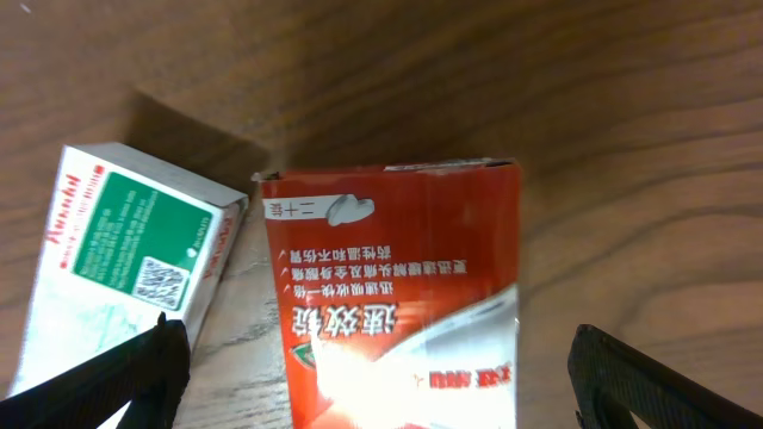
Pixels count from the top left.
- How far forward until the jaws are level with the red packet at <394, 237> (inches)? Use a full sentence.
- The approach depth from the fingertips to the red packet at <394, 237> is about 0.7 inches.
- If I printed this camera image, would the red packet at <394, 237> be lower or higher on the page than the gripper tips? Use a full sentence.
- The red packet at <394, 237> is higher in the camera image.
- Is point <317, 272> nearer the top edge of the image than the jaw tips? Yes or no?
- Yes.
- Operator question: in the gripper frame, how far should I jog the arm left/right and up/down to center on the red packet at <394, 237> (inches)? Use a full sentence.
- Aligning the claw with the red packet at <394, 237> in the end effector's frame takes 0.2 inches to the right and 0.9 inches up.
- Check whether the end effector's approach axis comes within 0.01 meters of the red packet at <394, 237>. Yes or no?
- no
